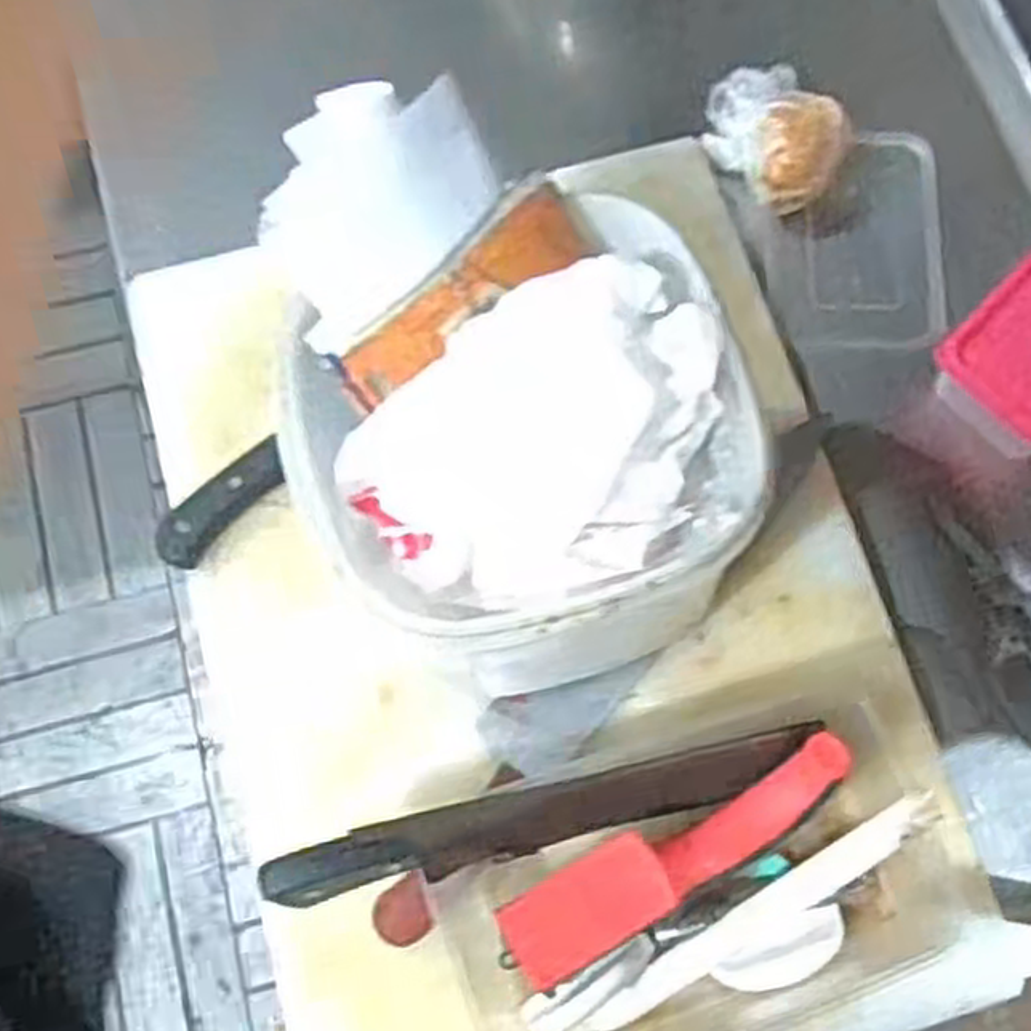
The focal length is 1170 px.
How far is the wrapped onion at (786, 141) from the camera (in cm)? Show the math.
Opposite edges: (709, 90), (836, 180)
Real size ≈ 10.7 cm
Size in pixels = √((836 - 709)² + (180 - 90)²) = 156 px
Distance from the camera = focal length × real size / size in pixels = 1170 × 10.7 / 156 = 80.2 cm
